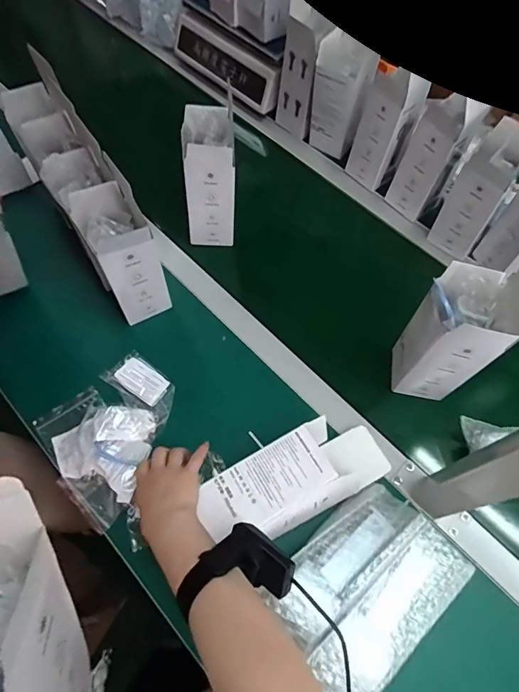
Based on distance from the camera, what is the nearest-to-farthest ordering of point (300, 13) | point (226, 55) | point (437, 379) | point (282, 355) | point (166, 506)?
1. point (166, 506)
2. point (437, 379)
3. point (282, 355)
4. point (300, 13)
5. point (226, 55)

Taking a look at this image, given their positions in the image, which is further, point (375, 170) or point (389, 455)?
point (375, 170)

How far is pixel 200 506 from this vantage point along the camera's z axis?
46.6cm

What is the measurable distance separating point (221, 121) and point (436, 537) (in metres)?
0.570

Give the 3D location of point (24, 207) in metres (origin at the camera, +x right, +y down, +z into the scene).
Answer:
(-0.412, -0.243, 0.756)

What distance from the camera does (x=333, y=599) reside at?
0.439 metres

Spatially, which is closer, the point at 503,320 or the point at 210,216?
the point at 503,320

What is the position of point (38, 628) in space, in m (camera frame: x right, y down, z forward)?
(-0.121, 0.154, 0.236)

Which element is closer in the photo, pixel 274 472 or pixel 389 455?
pixel 274 472

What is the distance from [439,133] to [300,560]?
0.602 m

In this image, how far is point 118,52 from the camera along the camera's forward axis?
3.999 feet

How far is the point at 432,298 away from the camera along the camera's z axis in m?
0.511

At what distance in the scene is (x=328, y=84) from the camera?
70.7 cm

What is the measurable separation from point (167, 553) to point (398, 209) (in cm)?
65.5

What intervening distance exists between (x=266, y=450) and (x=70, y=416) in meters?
0.272

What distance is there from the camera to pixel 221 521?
0.458 metres

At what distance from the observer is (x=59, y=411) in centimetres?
58.3

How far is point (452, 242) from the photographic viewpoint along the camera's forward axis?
0.705m

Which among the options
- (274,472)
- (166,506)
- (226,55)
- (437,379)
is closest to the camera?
(166,506)

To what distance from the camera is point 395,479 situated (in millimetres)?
561

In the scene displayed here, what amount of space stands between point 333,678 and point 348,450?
24.1cm

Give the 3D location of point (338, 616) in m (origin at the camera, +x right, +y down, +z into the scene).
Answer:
(0.079, 0.271, 0.432)

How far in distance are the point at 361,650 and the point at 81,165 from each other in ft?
2.065
